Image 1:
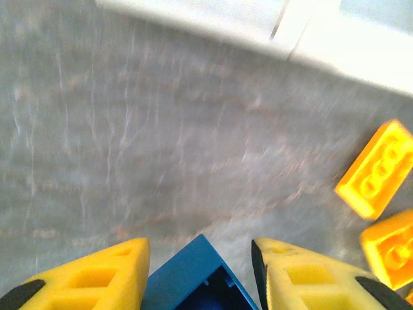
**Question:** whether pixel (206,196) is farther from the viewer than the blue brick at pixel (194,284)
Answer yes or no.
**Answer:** yes

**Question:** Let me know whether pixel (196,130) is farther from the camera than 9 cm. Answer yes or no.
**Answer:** yes

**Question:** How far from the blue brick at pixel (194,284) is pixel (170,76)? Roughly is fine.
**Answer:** approx. 13 cm

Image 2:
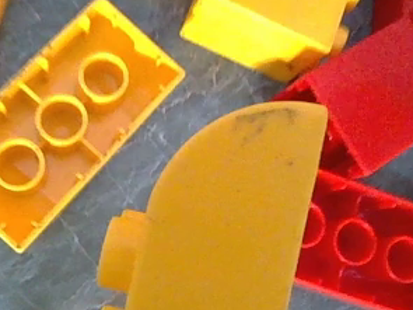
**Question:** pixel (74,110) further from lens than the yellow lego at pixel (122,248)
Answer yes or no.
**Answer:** yes

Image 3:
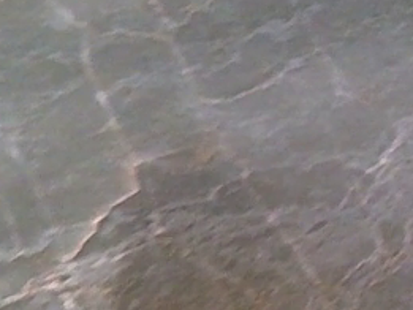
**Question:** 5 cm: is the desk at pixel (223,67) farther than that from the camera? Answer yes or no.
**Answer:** yes

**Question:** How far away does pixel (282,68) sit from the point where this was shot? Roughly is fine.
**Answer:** approx. 11 cm

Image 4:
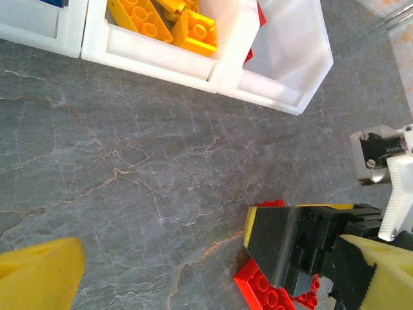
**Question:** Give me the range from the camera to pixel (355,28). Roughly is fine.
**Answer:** approx. 54 cm

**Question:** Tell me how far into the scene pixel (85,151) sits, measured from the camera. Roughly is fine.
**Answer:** approx. 19 cm

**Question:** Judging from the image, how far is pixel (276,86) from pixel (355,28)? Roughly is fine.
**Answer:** approx. 42 cm

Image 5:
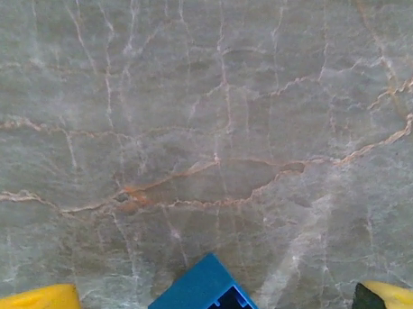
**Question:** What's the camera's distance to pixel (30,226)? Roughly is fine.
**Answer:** approx. 13 cm

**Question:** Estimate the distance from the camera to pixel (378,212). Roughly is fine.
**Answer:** approx. 15 cm

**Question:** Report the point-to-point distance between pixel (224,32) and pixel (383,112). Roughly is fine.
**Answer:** approx. 8 cm

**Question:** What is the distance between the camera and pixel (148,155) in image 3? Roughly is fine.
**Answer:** approx. 10 cm

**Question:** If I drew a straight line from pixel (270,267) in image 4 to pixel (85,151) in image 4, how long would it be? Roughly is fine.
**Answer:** approx. 16 cm

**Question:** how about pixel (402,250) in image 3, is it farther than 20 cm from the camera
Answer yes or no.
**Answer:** no

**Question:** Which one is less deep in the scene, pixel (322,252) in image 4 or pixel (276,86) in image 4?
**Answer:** pixel (322,252) in image 4

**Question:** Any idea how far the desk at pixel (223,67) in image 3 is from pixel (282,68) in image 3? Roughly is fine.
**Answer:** approx. 1 cm

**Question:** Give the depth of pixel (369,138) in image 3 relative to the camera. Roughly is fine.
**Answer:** approx. 11 cm

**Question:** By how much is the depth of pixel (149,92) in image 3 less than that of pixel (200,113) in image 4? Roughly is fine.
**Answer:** 15 cm

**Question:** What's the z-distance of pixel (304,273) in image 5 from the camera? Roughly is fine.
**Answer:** approx. 14 cm

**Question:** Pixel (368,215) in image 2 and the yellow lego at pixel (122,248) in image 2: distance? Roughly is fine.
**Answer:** approx. 11 cm

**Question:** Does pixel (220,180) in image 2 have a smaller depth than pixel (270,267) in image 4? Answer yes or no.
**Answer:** yes

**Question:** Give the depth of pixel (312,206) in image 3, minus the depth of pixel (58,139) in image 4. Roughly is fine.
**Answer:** -8 cm

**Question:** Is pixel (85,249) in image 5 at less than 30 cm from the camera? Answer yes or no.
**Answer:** yes

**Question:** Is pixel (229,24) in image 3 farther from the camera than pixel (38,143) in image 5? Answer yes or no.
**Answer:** no

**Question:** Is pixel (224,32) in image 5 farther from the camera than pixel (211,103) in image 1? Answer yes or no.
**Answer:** no

